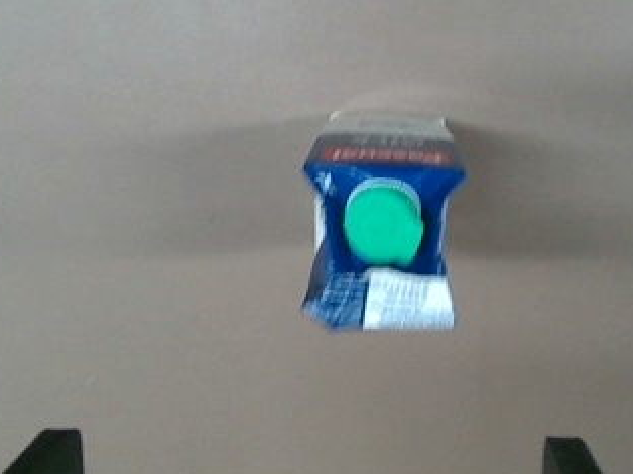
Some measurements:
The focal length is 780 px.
range to the spot at (494, 253) = 53.2 centimeters
depth reading for the spot at (460, 105) = 50.8 centimeters
the spot at (515, 281) camera range = 53.6 centimeters
the spot at (109, 206) distance from lens = 54.7 centimeters
the spot at (444, 410) observed depth = 56.5 centimeters
the spot at (144, 281) distance to camera = 55.9 centimeters
